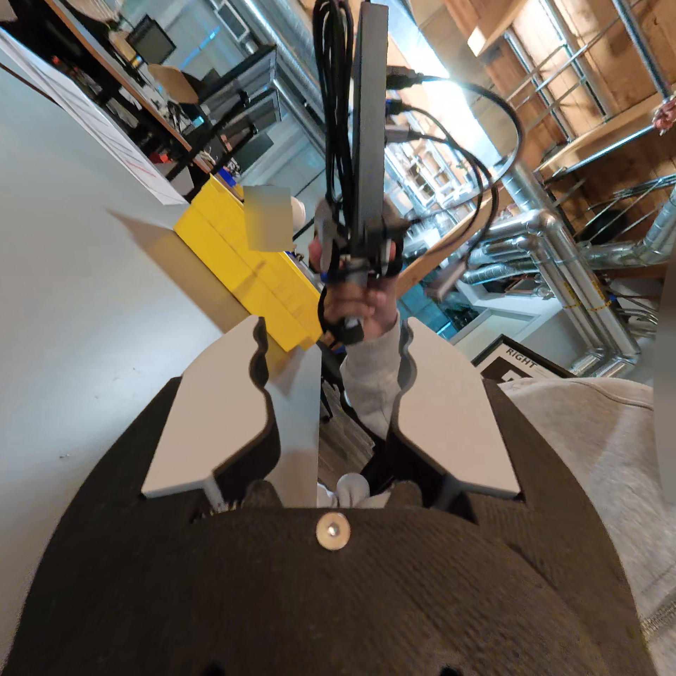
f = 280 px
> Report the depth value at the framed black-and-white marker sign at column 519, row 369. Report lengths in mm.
Around 870 mm.
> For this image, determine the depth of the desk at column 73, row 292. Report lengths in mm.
It's 184 mm away.
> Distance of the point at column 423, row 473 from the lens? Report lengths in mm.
67 mm from the camera.
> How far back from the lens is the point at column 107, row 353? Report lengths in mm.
Roughly 172 mm.
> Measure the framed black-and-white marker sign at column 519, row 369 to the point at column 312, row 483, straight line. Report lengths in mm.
Around 843 mm.
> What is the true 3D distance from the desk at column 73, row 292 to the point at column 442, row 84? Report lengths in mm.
About 3030 mm, straight-line.
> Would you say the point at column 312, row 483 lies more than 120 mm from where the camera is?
yep
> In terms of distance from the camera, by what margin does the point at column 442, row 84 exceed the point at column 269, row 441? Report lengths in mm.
Something like 2176 mm.
